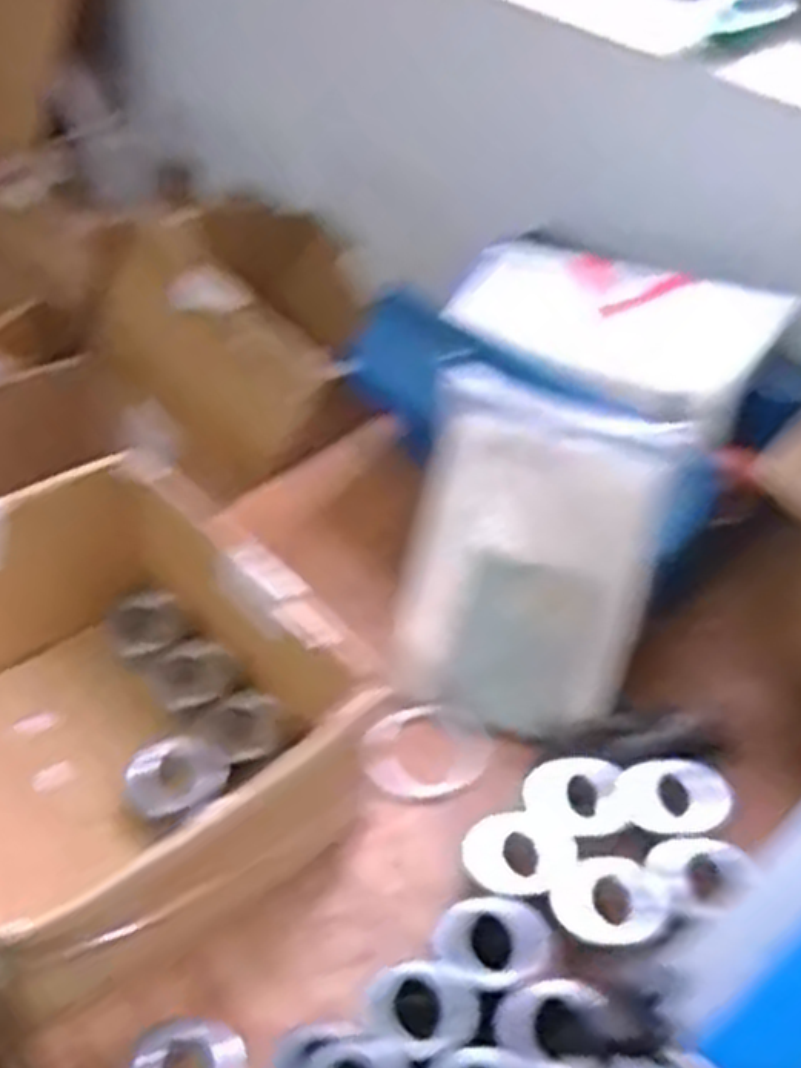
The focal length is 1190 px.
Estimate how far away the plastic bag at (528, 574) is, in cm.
98.7
